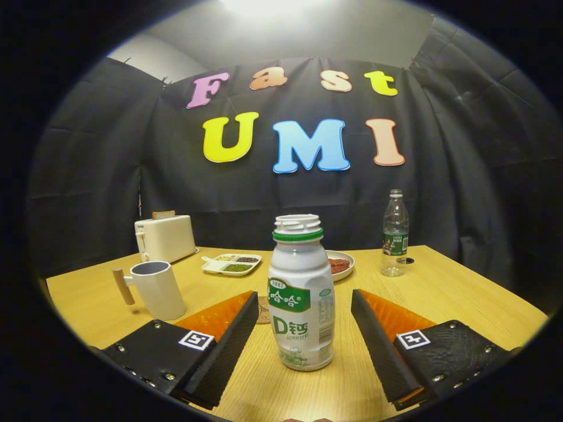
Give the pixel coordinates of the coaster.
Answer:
(264,309)

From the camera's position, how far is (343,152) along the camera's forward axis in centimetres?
81.7

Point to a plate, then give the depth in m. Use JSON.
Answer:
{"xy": [348, 271], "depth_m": 0.396}

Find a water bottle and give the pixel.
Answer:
(395,233)

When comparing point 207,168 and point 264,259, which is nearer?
point 264,259

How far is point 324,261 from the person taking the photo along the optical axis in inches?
5.21

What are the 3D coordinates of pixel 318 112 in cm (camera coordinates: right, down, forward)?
(16.8, -57.2, 84.1)

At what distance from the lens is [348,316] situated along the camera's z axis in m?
0.242

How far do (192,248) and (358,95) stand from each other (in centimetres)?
116.9

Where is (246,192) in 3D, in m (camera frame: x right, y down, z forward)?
(-0.170, -0.101, 0.903)

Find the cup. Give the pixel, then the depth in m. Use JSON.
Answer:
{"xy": [158, 288], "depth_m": 0.240}

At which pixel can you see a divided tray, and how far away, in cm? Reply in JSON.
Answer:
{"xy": [231, 264], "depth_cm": 52.5}

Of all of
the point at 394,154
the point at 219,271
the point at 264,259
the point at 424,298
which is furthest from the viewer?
the point at 394,154

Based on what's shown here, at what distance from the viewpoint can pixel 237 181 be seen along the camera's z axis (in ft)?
2.995

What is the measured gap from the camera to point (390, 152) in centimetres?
77.0

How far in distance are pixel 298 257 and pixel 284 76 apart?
4.003 feet

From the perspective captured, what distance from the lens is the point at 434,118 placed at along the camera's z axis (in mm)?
648

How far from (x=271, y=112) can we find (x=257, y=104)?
4.54 inches

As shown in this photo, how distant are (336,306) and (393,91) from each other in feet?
4.058

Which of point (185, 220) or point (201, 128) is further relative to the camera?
point (201, 128)

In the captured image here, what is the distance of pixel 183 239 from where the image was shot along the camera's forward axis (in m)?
0.642

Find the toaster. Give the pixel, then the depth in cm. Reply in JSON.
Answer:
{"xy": [165, 237], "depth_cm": 55.3}

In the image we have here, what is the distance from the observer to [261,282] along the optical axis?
1.394 ft
